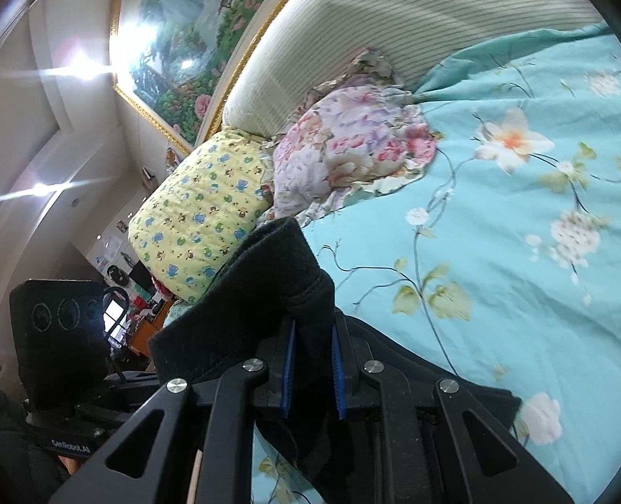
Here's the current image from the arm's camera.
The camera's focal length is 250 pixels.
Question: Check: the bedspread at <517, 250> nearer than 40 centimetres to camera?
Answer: yes

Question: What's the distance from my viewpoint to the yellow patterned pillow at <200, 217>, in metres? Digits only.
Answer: 0.658

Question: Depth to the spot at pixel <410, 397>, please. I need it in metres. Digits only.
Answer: 0.061

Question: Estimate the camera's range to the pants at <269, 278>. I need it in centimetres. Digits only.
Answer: 12.1

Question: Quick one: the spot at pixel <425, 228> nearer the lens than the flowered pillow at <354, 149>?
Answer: yes

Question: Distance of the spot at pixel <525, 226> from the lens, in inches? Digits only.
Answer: 6.1

